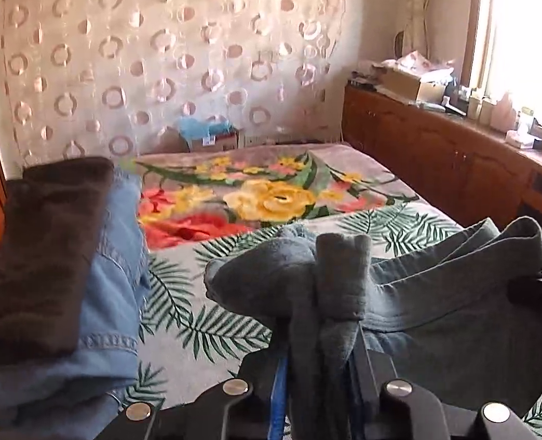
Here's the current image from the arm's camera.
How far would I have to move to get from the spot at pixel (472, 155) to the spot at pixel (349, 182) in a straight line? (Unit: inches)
About 26.9in.
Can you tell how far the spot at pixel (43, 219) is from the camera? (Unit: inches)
I'd say 9.0in.
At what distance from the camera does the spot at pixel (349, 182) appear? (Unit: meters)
That's 1.204m.
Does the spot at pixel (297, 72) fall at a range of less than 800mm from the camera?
no
